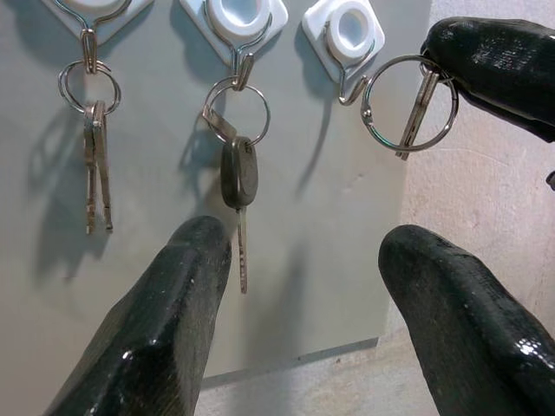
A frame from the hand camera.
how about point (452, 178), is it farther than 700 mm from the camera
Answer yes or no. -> no
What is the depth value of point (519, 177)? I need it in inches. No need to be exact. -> approximately 13 in
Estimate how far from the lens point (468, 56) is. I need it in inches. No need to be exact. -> approximately 5 in
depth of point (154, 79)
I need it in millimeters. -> approximately 167 mm
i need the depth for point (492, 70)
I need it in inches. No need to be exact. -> approximately 5 in
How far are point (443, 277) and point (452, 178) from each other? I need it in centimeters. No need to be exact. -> approximately 25 cm
